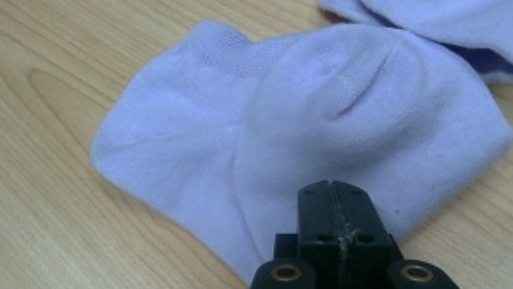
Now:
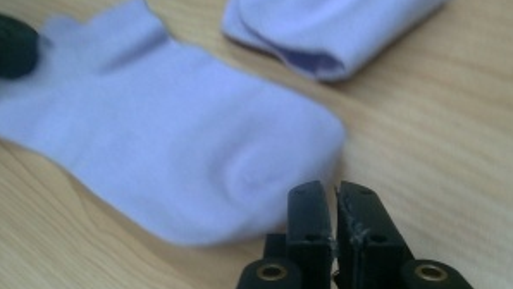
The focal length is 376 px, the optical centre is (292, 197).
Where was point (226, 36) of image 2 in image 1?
[335, 11]
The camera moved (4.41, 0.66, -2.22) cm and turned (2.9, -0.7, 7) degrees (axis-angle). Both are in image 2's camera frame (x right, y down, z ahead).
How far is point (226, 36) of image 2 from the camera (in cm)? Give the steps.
Same point in image 1: (335, 11)
Lens distortion: small
With the camera's turn undone = (335, 11) rotated by (-2.9, 0.7, -7) degrees = (317, 30)
Shift in x = 317 - 226 = 91 px
Pixels from centre = 317 - 292 = 25 px
Depth = (focal length * move right - pixels from centre * move ahead) / shift = (376 * 4.41 - 25 * (-2.22)) / 91 = (1658.16 - (-55.5)) / 91 = 1713.66 / 91 = 18.8 cm
